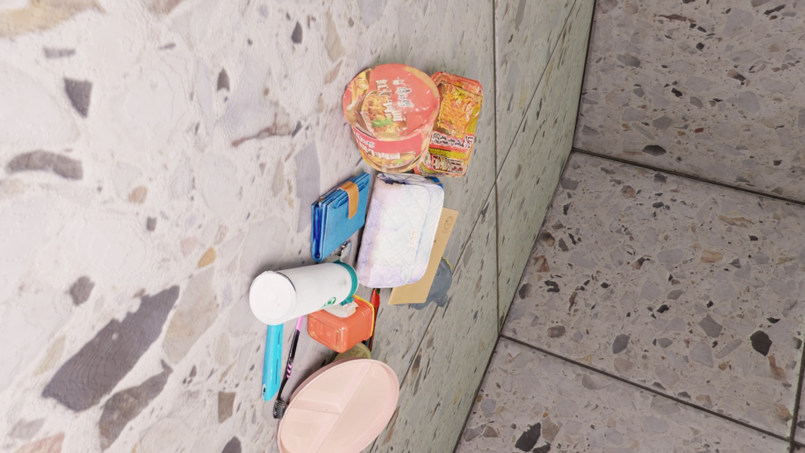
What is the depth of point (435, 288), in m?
1.282
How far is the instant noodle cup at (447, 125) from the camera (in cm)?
106.7
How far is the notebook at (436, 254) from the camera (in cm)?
114.8
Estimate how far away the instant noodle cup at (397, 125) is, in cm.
85.3
